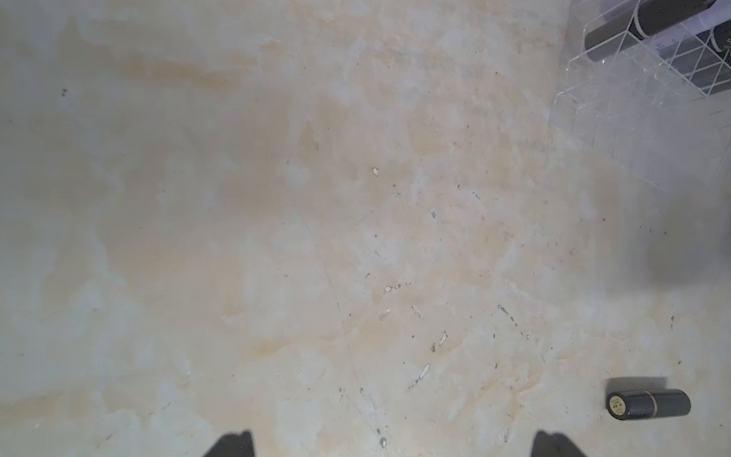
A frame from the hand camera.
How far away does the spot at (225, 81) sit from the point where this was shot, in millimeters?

208

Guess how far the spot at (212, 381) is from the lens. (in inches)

7.9

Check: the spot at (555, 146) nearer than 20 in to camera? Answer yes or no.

yes

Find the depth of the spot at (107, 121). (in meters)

0.187

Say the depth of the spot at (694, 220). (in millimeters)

374

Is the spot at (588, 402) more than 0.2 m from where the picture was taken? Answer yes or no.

yes

